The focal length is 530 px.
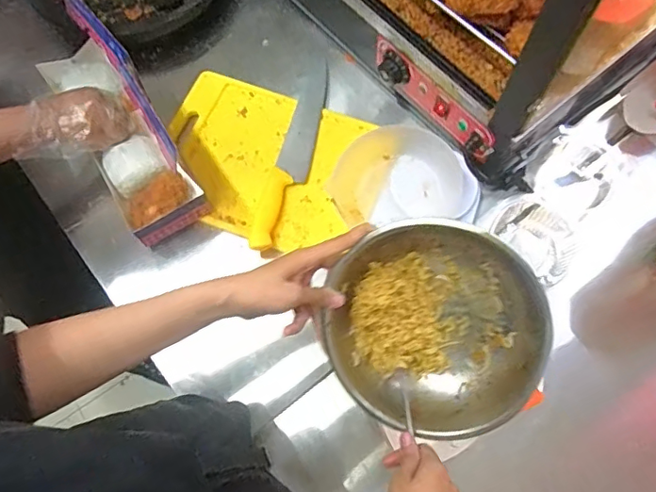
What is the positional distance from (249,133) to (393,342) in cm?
42.8

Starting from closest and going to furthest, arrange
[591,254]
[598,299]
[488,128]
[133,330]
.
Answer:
[133,330], [488,128], [598,299], [591,254]

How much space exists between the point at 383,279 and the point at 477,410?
0.163 metres

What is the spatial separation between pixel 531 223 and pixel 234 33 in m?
0.597

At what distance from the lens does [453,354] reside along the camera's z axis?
1.934 feet

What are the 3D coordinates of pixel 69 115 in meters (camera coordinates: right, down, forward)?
(-0.352, -0.178, 0.719)

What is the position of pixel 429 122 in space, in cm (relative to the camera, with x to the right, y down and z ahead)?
(15.7, -19.2, 81.9)

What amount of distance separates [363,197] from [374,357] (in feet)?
0.898

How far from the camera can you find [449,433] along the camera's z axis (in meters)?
0.535

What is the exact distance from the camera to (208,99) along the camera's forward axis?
2.825 feet

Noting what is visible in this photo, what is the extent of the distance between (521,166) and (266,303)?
0.481 metres

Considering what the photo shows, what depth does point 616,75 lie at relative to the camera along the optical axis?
2.837ft

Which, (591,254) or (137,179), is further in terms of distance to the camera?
(591,254)

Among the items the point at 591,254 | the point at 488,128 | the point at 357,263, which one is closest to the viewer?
the point at 357,263

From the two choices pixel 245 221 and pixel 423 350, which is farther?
pixel 245 221

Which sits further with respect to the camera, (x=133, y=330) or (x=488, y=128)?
(x=488, y=128)

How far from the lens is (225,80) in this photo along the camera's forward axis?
877mm

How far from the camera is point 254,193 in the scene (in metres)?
0.791

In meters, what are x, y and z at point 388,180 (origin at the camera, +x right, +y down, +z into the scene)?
(0.089, -0.096, 0.772)

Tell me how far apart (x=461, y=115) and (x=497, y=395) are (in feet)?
1.322

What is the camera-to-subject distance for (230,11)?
36.67 inches

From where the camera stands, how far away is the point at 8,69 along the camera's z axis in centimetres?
101.7

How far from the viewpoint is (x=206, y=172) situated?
0.808 m
